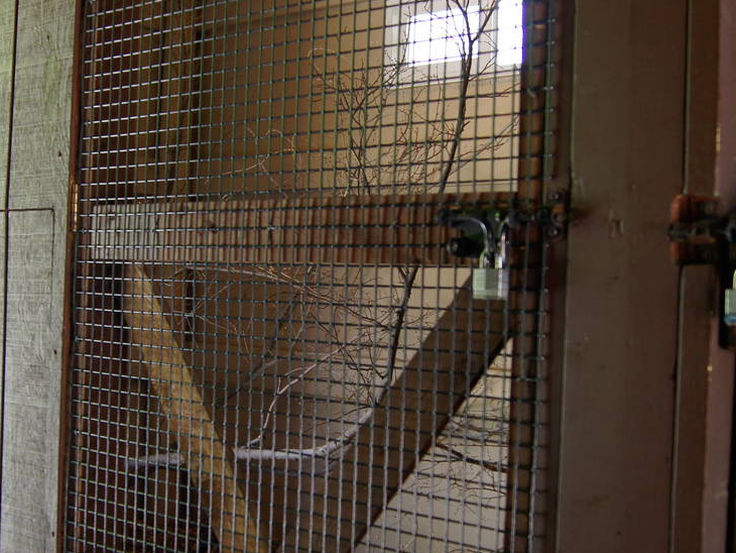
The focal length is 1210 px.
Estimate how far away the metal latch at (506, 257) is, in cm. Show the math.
Opposite edges: (439, 219), (565, 219)
Real size ≈ 14.3 cm
Size in pixels = 565 − 439 = 126 px
Depth = focal length × real size / size in pixels = 1210 × 14.3 / 126 = 137.3 cm
